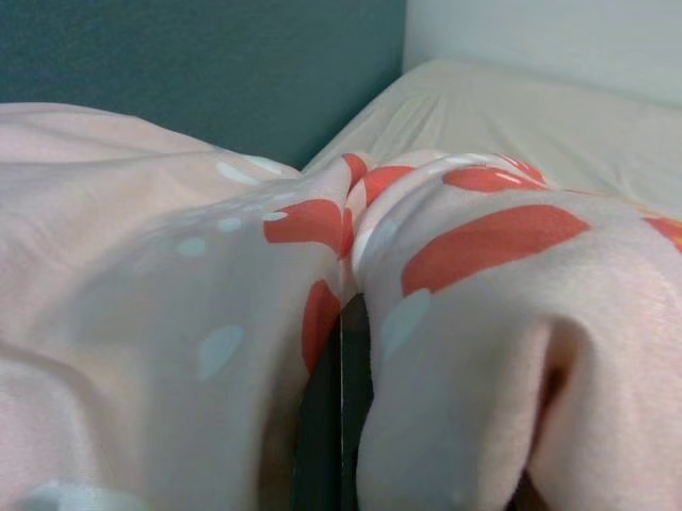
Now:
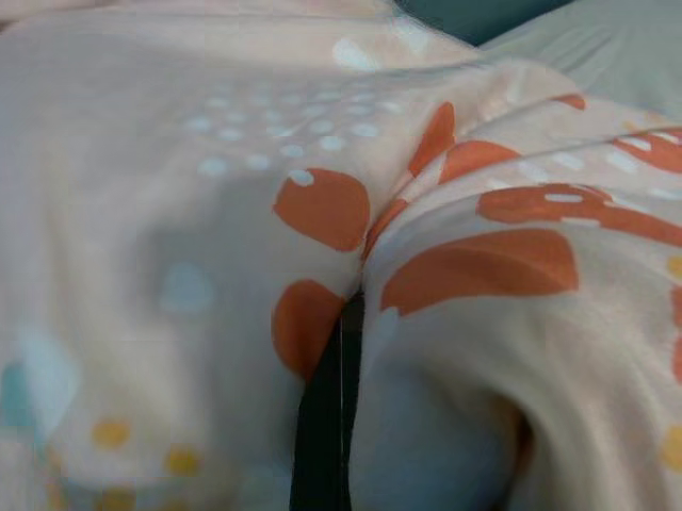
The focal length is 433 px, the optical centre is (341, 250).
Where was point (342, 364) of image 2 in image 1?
on the gripper
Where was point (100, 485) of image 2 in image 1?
out of view
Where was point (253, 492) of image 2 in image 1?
out of view
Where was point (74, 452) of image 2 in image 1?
out of view
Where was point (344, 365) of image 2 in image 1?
on the gripper
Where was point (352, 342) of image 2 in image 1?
on the gripper
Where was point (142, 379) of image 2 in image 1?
out of view
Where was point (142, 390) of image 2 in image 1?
out of view
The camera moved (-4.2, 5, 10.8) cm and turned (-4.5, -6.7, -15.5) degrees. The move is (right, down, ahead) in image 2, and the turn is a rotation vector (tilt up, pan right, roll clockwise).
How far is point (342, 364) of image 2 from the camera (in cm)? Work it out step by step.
Same point in image 1: it moves with the camera, so can't triangulate
Depth by eye ≈ 7.1 cm
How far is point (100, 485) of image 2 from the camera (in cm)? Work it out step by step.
Same point in image 1: out of view, so can't triangulate
Depth by eye ≈ 7.1 cm
